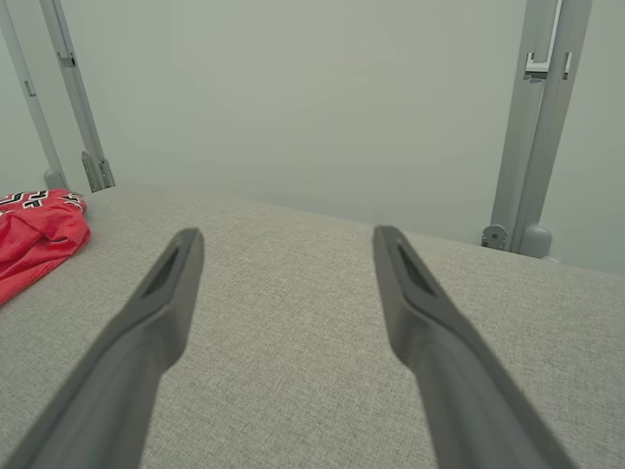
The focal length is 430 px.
Q1. Out of the spot at pixel (345, 439) and the spot at pixel (501, 31), which one is the farther away?
A1. spot at pixel (501, 31)

Q2. Please report the distance between the lens and the spot at pixel (179, 285). [centimeters] Just the number.
A2. 8.9

Q3. Work out how far the spot at pixel (622, 12) is from the camera's viewpoint. [centimeters] Just the number.
A3. 52.4

Q4. how far apart the spot at pixel (286, 228) and the spot at pixel (597, 275)
[centimeters] Just the number.
A4. 30.0

Q5. what depth is the spot at pixel (286, 228) at
[centimeters] Just the number.
A5. 48.5

Q6. Depth ordering question: the spot at pixel (600, 31) in front of the spot at pixel (597, 275) relative to the camera? Answer yes or no.
A6. no

